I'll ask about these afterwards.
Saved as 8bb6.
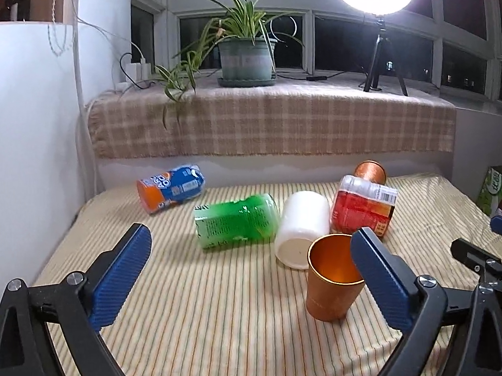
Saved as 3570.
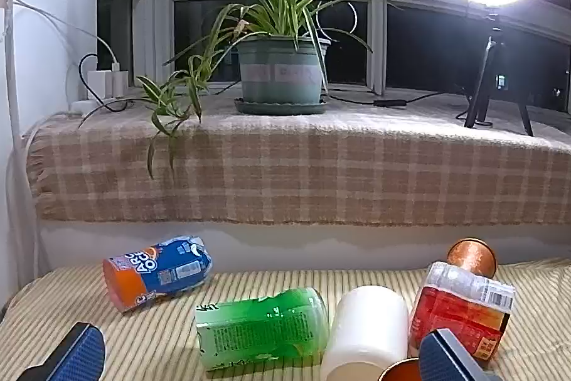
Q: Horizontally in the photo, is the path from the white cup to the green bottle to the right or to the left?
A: Left.
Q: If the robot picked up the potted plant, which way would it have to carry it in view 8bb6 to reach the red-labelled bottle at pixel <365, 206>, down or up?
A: Down.
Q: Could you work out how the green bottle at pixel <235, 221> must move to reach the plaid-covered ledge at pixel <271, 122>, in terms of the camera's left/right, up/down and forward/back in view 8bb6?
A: 6.3 cm to the right, 16.0 cm up and 15.9 cm forward.
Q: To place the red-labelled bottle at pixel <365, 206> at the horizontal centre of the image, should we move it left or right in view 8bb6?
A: Left.
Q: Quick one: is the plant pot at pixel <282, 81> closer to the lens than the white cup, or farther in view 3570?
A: Farther.
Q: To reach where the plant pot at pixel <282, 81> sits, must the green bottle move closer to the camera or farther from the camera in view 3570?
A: Farther.
